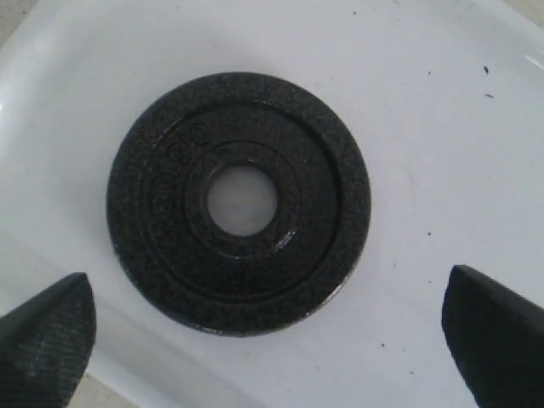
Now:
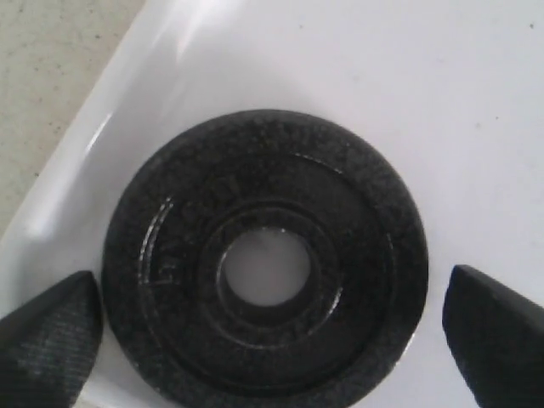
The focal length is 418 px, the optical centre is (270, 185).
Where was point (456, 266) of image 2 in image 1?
on the gripper
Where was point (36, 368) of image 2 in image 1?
on the gripper
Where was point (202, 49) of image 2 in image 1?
[107, 23]
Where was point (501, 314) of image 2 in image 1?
on the gripper
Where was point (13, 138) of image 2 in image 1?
out of view
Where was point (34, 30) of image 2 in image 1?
out of view
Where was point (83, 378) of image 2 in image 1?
on the gripper
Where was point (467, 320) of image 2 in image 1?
on the gripper
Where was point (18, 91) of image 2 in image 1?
out of view
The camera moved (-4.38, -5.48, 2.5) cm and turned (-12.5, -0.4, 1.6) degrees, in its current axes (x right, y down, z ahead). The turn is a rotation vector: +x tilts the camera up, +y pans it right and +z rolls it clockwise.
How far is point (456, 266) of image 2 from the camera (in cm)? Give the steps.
In image 1: it moves with the camera, so can't triangulate
Depth ≈ 11.6 cm
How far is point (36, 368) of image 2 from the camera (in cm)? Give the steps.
In image 1: it moves with the camera, so can't triangulate
Depth ≈ 9.1 cm
